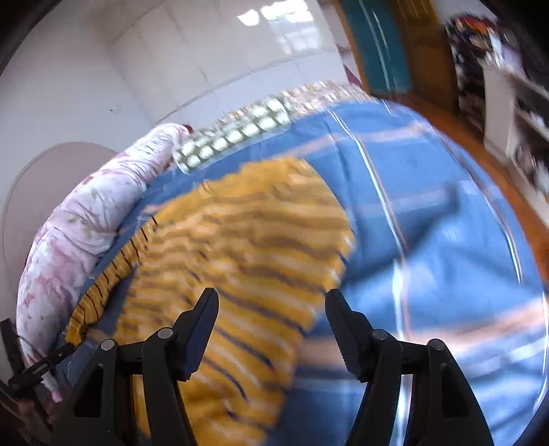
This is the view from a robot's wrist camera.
The distance from the camera to pixel (408, 312) is 15.2 cm.
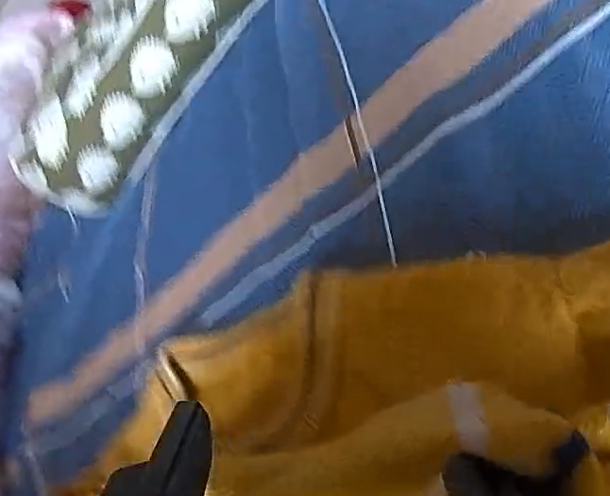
The distance from the camera to pixel (599, 326) is 12.5 cm.
